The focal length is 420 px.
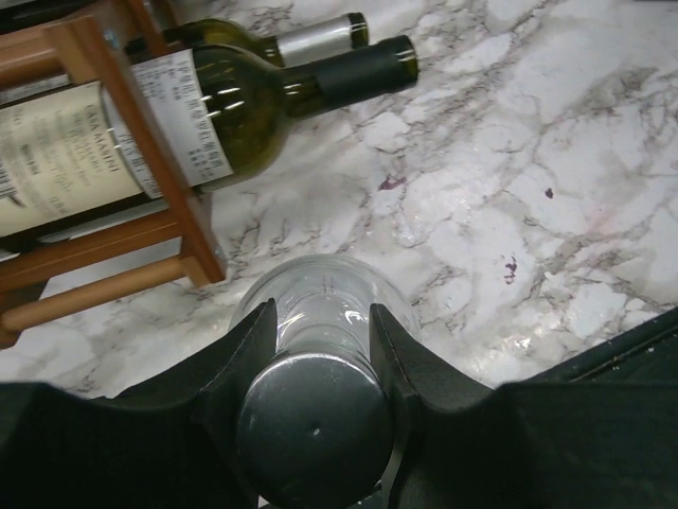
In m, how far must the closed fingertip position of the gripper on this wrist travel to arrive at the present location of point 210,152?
0.112

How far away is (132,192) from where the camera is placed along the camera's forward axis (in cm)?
21.3

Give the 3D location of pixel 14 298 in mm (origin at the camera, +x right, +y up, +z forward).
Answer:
(-177, -21, 221)

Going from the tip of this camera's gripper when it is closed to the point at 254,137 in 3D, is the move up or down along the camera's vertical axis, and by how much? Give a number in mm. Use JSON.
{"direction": "up", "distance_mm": 83}

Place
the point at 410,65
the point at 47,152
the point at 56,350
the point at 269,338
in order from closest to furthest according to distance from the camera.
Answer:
the point at 269,338
the point at 47,152
the point at 410,65
the point at 56,350

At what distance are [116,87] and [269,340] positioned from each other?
0.384ft

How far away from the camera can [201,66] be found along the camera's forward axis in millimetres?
203

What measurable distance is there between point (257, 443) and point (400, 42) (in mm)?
220

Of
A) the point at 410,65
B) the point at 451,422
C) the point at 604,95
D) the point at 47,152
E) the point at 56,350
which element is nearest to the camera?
the point at 451,422

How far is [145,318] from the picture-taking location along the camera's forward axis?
368mm

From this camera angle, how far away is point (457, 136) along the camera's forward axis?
0.392 m

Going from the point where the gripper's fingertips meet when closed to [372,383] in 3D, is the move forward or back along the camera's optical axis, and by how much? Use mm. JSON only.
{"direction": "back", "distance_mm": 59}

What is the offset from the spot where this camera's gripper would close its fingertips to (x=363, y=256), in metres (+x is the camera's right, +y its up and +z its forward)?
(0.026, 0.022, 0.227)

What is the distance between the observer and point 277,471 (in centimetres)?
8.7

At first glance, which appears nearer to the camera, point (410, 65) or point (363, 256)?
point (410, 65)

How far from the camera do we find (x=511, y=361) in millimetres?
362

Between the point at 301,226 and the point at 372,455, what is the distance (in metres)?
0.303

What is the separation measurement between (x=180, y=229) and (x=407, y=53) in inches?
6.07

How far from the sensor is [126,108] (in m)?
0.164

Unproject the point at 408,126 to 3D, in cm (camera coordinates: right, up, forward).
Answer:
(6.2, 12.6, 39.3)

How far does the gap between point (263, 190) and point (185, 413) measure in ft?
1.110

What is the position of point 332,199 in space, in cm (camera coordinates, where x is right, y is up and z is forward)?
(-1.0, 5.5, 38.3)

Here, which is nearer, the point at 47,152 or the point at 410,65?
the point at 47,152

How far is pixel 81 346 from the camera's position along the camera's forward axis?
14.34 inches

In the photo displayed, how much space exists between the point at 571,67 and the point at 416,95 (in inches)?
6.15

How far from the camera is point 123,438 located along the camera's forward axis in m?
0.048

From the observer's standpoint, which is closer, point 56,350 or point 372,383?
point 372,383
